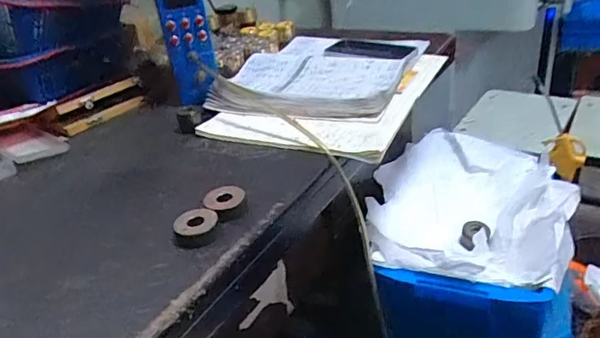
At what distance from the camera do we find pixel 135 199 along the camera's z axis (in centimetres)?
53.0

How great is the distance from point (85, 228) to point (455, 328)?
50.0 centimetres

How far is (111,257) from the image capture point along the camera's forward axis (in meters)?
0.448

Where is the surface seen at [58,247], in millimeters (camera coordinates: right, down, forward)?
(-230, 74, 466)

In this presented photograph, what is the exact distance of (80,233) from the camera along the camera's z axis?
48.2 cm

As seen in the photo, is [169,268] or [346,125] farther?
[346,125]

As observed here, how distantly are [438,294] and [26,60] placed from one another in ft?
2.365

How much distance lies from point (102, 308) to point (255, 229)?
0.145 meters

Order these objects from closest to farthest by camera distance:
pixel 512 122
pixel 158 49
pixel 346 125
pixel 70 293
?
1. pixel 70 293
2. pixel 346 125
3. pixel 158 49
4. pixel 512 122

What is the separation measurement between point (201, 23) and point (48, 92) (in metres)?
0.342

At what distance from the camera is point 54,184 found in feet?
1.868

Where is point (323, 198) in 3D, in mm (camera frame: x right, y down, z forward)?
(26, 33, 548)

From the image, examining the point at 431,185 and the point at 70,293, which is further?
the point at 431,185

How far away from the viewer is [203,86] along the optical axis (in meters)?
0.686

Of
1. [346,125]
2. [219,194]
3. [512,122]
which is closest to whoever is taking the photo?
[219,194]

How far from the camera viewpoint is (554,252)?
25.37 inches

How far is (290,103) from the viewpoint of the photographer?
671 millimetres

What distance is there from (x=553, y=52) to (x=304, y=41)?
119.0cm

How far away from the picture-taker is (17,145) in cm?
65.7

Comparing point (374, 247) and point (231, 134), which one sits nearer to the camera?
point (231, 134)

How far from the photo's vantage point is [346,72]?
700 mm

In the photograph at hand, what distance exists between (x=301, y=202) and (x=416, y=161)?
0.412m

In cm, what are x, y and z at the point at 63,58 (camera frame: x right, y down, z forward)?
(-38.9, -18.2, 80.8)
